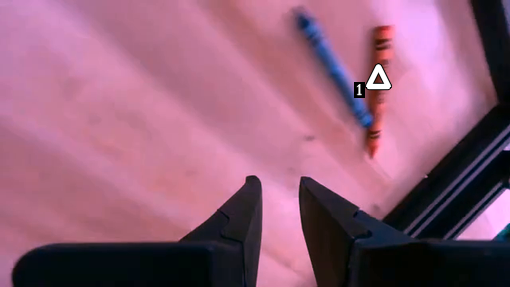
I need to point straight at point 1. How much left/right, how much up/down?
right 0.067 m, up 0.038 m
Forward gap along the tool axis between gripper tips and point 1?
0.078 m
